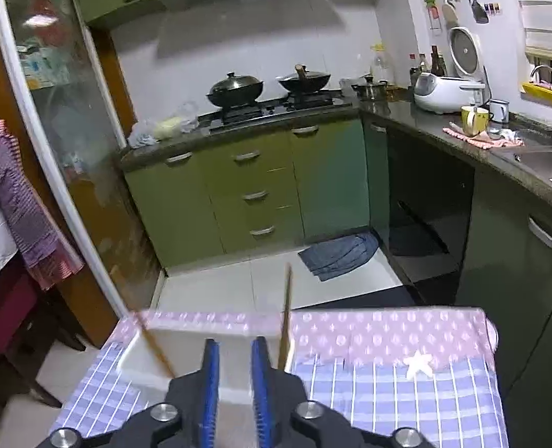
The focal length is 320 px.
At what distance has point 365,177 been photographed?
1.734m

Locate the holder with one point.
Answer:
(150,366)

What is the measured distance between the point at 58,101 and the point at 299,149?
115.8 centimetres

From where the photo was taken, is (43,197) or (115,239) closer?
(43,197)

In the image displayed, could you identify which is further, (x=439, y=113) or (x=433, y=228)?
(x=439, y=113)

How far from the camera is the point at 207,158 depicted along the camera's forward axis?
1.573 meters

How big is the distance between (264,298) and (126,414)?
127.0cm

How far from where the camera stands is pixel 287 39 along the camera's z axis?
182.6cm

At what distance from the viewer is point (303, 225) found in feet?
6.029

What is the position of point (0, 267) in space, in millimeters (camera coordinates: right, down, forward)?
(-1035, 122, 882)

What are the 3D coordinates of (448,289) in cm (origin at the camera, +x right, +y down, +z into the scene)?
(64.9, 21.3, 105.8)

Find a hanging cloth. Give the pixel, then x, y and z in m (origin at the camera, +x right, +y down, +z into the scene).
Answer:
(14, 188), at (-0.919, -0.169, 0.872)

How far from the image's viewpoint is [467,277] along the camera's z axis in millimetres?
918

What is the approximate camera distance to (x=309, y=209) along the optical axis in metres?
1.793

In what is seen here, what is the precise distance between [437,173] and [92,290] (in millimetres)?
1450

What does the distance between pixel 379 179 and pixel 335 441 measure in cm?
161.7

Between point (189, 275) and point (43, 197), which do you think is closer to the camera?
point (43, 197)

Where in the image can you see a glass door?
[60, 126]

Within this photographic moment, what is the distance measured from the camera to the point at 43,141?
884mm

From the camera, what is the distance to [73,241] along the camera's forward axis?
1085 mm
